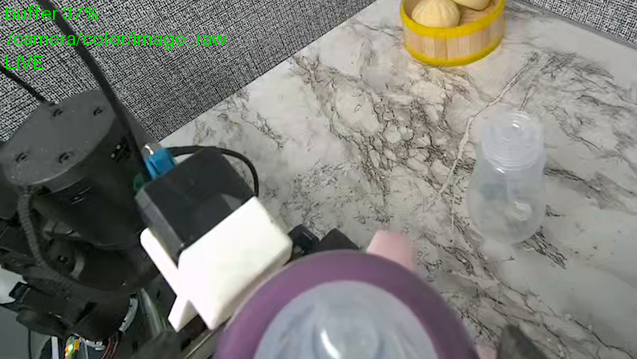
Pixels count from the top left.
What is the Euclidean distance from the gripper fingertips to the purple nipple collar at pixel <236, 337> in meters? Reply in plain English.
approx 0.026 metres
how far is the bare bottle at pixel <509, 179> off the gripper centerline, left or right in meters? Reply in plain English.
Approximately 0.151 metres right.
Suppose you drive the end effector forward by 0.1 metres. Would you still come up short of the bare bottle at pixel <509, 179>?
yep
